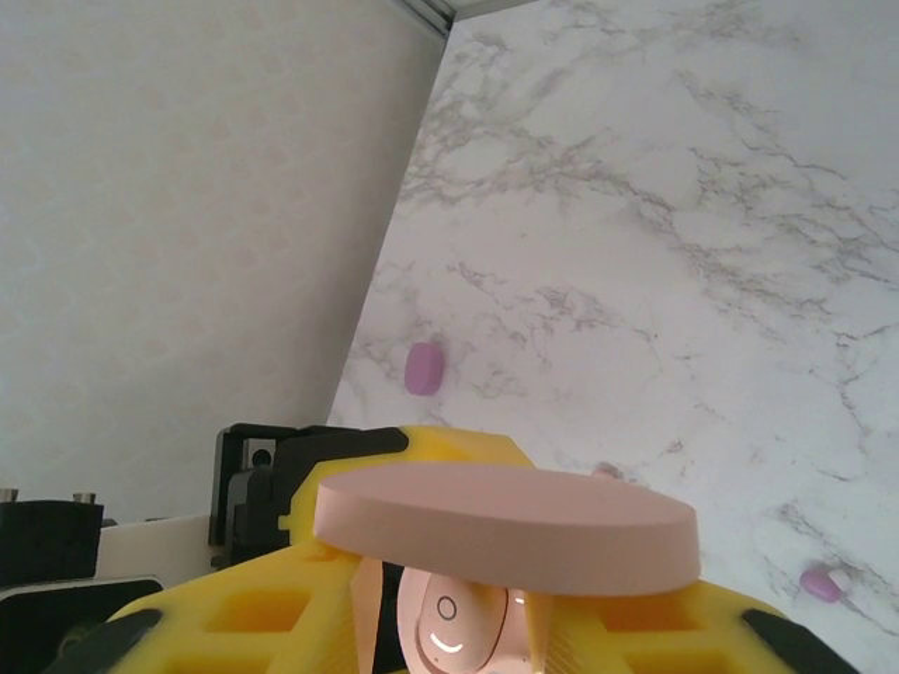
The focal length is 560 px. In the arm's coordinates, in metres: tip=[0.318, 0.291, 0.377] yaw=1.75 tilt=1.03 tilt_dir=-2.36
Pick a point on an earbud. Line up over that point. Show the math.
Earbud: pixel (464, 614)
Where the gripper would land: (856, 536)
Offset right in the picture ≈ -0.006 m
Offset up in the picture ≈ -0.011 m
Picture right, in the arm's axes = (cos(yaw), sin(yaw)) = (cos(1.75), sin(1.75)) = (-0.178, 0.984)
Picture up, in the arm's axes = (-sin(yaw), cos(yaw)) = (-0.984, -0.178)
Move = offset right × picture right + offset up × picture up = -0.006 × (-0.178, 0.984) + (-0.011) × (-0.984, -0.178) = (0.012, -0.004) m
Target = tip + move = (0.318, 0.291) + (0.012, -0.004) = (0.330, 0.287) m
Distance to move = √(0.012² + (-0.004)²) = 0.013 m
Lined up already (within 0.02 m)? 0.013 < 0.02, so yes
